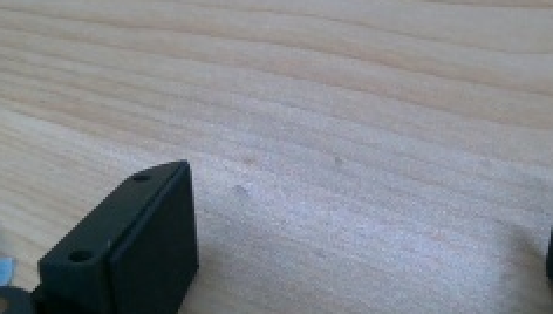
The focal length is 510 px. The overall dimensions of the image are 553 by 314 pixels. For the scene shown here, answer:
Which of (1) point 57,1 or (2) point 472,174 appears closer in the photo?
(2) point 472,174

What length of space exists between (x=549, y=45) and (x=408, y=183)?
0.06 m

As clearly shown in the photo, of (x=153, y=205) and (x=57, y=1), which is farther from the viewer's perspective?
(x=57, y=1)

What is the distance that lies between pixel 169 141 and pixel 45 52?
0.145 ft

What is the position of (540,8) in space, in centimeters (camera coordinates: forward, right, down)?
(13.0, 7.0, -4.0)

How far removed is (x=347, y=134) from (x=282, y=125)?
0.01m

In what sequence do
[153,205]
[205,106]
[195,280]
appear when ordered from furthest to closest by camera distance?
1. [205,106]
2. [195,280]
3. [153,205]

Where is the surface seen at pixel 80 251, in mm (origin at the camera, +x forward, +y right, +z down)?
(64, -24, 12)

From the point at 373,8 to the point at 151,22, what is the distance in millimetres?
58

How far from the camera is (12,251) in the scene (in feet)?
0.35

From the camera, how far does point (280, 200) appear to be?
10.8cm

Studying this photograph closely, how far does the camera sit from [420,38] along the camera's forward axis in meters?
0.13

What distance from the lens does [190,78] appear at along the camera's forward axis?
12.7 centimetres

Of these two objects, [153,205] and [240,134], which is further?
[240,134]

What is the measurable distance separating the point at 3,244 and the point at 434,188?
0.09 metres

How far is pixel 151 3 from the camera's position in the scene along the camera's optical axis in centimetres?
14.1

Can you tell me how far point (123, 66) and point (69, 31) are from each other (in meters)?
0.02

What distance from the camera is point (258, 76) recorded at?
0.412ft

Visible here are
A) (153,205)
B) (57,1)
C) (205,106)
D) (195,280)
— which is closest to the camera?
(153,205)

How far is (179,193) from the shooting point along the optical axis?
85mm

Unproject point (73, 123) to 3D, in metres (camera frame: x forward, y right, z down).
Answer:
(0.123, -0.046, -0.008)

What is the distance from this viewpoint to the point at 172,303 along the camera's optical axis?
0.263 feet

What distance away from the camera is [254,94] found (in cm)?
12.3
